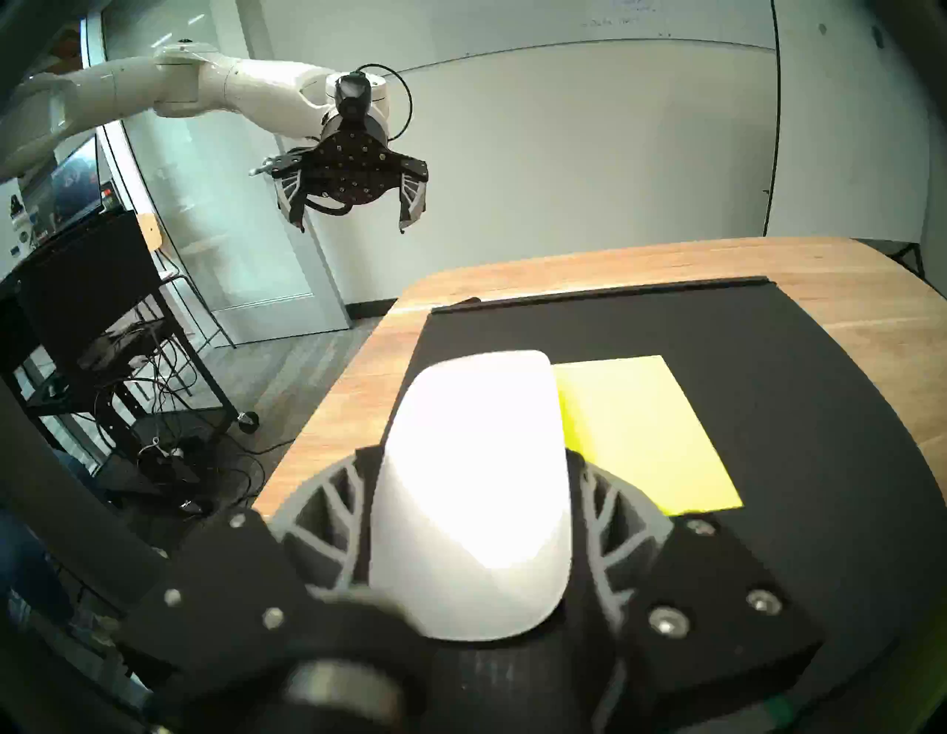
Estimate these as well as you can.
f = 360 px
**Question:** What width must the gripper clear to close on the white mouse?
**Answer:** Roughly 52 millimeters.

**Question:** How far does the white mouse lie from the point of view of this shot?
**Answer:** I'd say 93 millimeters.

